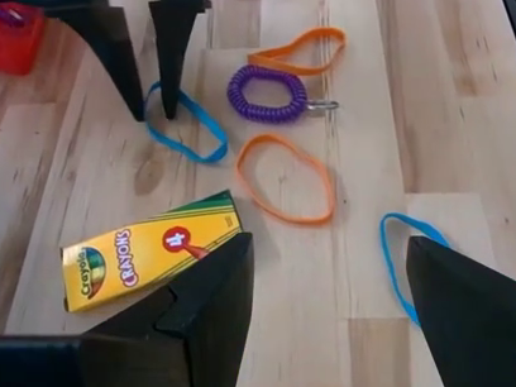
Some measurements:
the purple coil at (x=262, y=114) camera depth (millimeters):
262
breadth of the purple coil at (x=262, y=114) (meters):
0.054
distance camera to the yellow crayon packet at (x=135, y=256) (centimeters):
21.8
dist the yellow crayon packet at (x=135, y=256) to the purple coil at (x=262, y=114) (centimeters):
11.4
